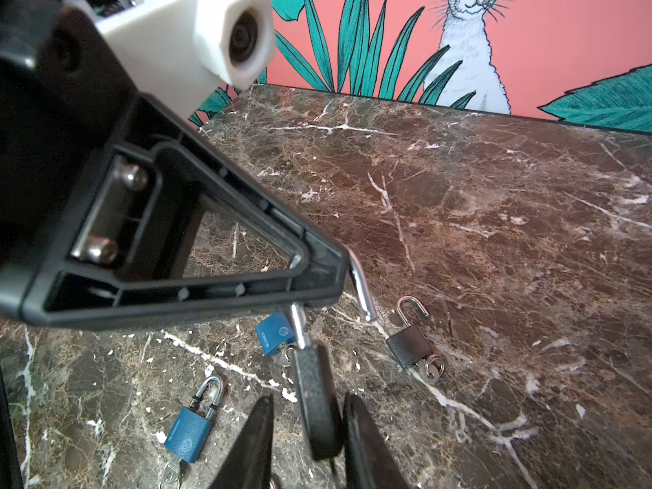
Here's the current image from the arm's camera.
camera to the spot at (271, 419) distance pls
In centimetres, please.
8.0 centimetres from the camera.
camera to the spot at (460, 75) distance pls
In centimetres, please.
46.2 centimetres from the camera.
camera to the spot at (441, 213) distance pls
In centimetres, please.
35.0 centimetres from the camera.
